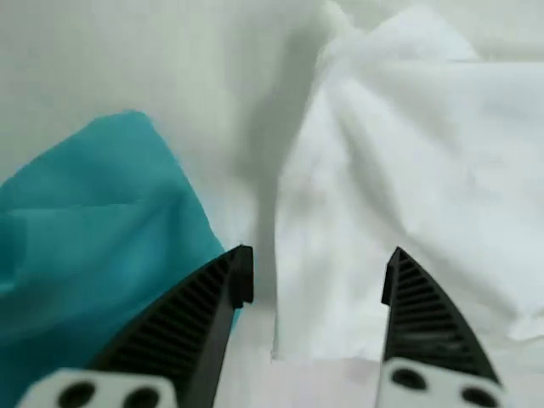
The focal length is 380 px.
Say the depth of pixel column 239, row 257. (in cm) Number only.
12.3

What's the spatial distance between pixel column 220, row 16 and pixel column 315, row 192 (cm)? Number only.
7.9

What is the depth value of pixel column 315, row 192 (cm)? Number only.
16.1

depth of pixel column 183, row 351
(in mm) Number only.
86

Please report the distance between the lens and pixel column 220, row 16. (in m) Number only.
0.150

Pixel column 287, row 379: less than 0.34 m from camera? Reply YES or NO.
YES

